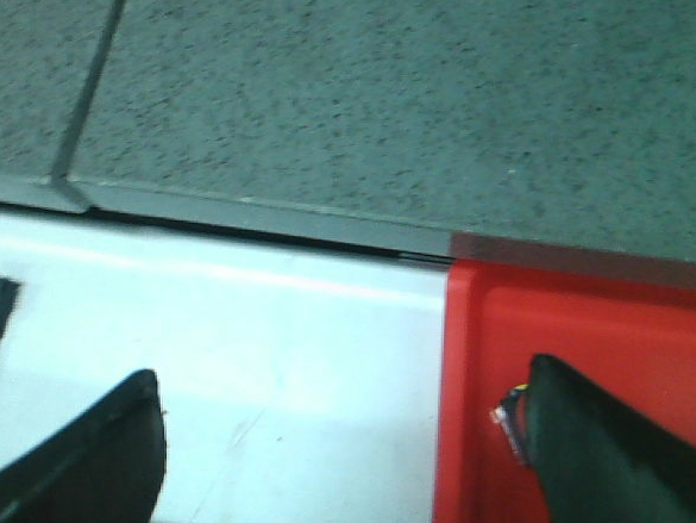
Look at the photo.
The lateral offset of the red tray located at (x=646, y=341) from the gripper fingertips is 0.174 metres to the right.
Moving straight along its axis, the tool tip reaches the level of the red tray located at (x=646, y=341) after 0.204 metres.
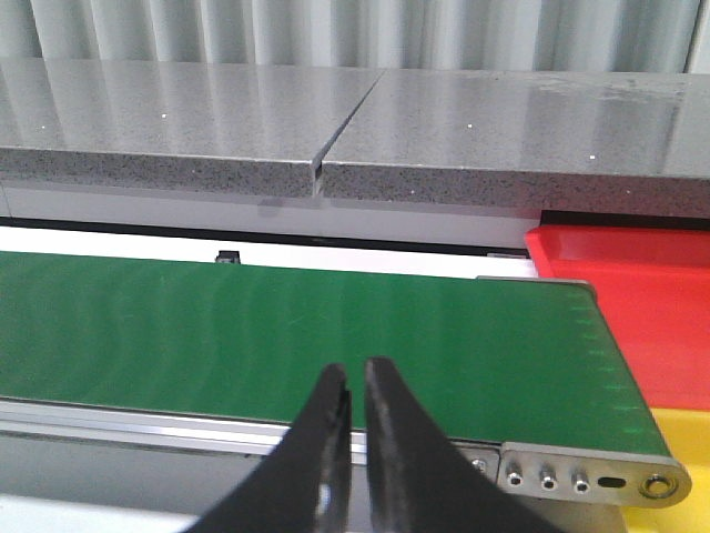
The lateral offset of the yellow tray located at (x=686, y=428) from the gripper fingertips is 0.190 metres to the right.
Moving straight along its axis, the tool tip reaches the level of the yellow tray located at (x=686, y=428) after 0.168 metres.
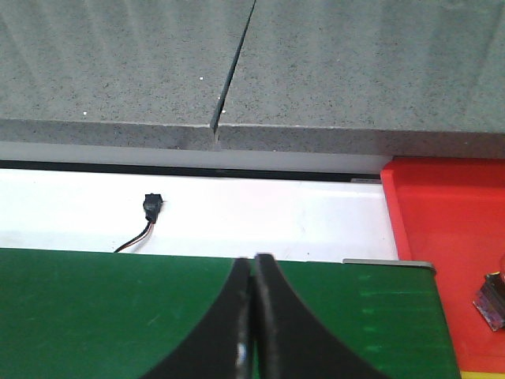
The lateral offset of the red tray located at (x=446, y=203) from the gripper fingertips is 0.236 metres to the right.
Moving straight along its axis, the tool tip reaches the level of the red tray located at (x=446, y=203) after 0.347 metres.
